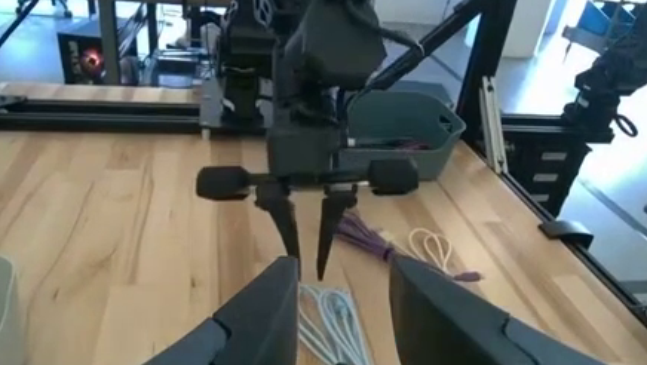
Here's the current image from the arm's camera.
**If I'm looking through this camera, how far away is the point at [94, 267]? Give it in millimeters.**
roughly 445 mm

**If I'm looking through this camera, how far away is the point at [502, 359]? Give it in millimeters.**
roughly 62 mm

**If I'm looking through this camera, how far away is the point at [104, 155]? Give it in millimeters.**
roughly 632 mm

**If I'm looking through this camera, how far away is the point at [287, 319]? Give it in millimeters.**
roughly 81 mm

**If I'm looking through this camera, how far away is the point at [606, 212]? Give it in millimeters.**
roughly 2372 mm

